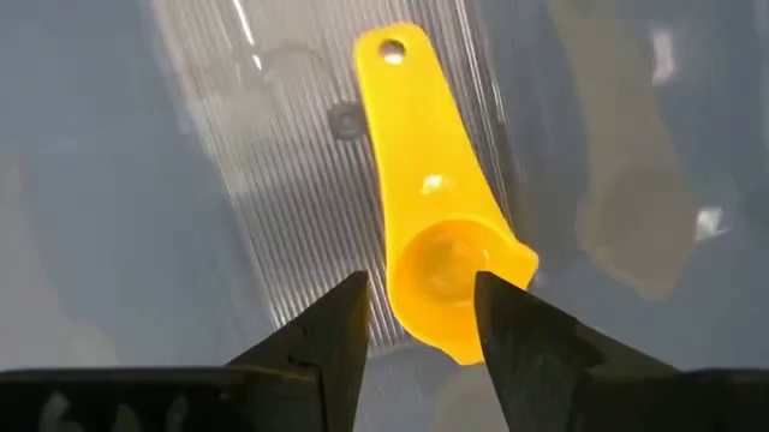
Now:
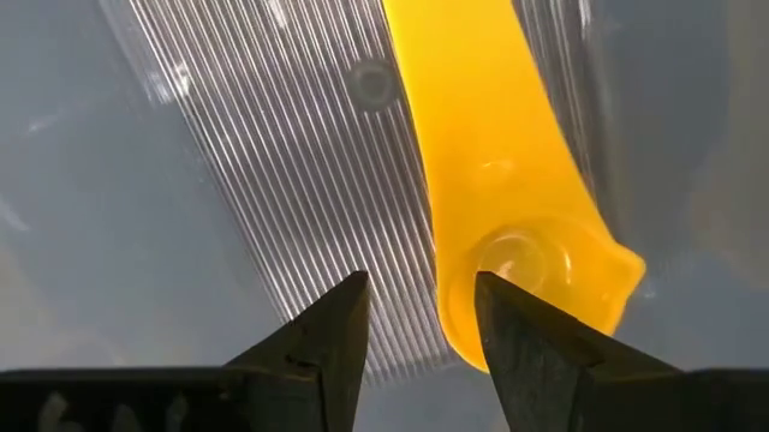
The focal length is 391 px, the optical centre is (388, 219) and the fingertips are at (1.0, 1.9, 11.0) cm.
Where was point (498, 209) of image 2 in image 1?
[432, 212]
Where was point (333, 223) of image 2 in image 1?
[317, 244]
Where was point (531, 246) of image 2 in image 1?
[459, 243]
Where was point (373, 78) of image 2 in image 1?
[346, 116]
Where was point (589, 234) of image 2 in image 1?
[498, 234]
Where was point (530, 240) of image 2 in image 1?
[457, 238]
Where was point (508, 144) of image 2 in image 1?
[440, 164]
